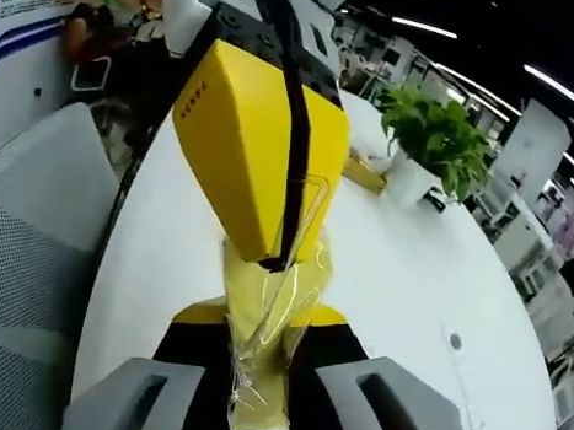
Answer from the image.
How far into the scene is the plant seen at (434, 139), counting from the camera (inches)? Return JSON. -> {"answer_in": 20.7}
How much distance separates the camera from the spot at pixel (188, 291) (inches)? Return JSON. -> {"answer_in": 11.6}
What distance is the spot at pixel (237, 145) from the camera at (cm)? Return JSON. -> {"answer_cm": 4.9}
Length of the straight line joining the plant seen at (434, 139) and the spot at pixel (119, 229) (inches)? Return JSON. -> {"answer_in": 25.7}
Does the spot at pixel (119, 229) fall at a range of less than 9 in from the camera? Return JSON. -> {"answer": false}
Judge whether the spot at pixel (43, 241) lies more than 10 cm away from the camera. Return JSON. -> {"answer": true}
